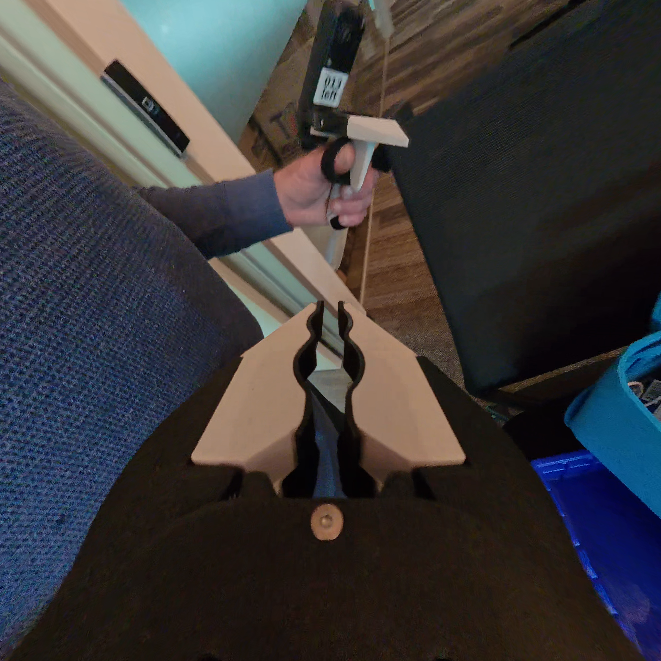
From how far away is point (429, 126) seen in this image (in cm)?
26.3

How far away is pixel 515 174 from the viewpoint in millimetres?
289

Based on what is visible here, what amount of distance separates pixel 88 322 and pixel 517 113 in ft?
1.244

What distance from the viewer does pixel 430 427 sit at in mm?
71

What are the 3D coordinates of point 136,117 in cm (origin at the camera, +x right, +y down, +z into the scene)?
(-36.4, -40.1, 52.1)

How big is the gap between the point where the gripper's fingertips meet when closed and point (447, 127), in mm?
238

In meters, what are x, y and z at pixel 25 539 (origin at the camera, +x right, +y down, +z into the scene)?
(-0.136, 0.094, 0.124)

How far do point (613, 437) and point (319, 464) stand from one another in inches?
12.36

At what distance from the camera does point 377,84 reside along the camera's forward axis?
106.96 inches

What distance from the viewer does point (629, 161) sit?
280mm

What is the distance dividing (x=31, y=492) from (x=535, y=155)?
44.8cm

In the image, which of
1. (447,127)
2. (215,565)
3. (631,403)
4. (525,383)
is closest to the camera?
(215,565)

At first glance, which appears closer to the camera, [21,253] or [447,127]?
[21,253]

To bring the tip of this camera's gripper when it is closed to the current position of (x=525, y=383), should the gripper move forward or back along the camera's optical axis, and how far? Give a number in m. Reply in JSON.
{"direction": "forward", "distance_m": 0.809}

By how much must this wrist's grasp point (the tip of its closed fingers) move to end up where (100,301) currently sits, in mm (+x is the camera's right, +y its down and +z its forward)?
(-130, -2, 3)

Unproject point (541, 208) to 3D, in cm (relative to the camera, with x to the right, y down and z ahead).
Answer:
(23.5, -13.6, 30.9)

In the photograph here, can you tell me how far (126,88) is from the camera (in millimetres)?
491

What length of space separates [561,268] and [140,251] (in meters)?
0.454

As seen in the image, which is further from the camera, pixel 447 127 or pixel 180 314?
pixel 447 127

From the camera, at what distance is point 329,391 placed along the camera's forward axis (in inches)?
54.60

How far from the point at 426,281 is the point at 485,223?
1.126 metres

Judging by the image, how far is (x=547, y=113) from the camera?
0.847ft

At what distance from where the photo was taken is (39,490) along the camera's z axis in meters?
0.126

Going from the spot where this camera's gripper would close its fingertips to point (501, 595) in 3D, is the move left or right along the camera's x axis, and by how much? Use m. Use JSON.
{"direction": "right", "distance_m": 0.025}

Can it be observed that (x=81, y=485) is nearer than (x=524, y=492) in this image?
No

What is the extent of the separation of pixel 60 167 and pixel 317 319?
0.181m

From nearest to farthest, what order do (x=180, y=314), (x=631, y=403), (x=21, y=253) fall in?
1. (x=21, y=253)
2. (x=180, y=314)
3. (x=631, y=403)
